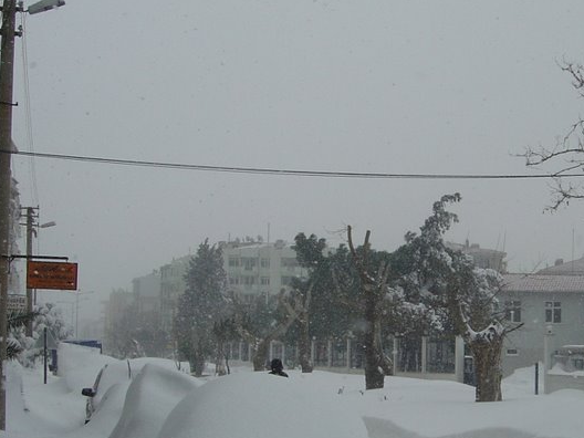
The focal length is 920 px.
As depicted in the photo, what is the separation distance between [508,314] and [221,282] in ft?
111

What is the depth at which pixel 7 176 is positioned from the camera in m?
16.9

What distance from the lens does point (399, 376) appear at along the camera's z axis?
1696 inches

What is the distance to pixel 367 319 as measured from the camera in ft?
107

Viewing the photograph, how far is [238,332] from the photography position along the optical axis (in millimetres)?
52782

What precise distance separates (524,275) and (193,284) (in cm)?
3122

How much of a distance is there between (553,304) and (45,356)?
29289mm

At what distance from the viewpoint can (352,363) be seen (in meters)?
55.0

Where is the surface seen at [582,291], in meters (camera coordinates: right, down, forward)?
(17.01, 4.20, 52.50)

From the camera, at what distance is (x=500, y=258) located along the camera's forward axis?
56.4 meters

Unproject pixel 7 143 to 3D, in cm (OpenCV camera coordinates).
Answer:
(-494, -129, 1704)

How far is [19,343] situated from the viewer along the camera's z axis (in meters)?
33.7

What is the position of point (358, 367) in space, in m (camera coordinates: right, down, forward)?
(3.94, 8.81, 54.12)

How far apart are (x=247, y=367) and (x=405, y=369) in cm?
1784

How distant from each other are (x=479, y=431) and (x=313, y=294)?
121 ft

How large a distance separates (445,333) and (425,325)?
1.17m

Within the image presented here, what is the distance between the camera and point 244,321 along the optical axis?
47.7m

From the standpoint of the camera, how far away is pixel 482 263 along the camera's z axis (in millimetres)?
69104
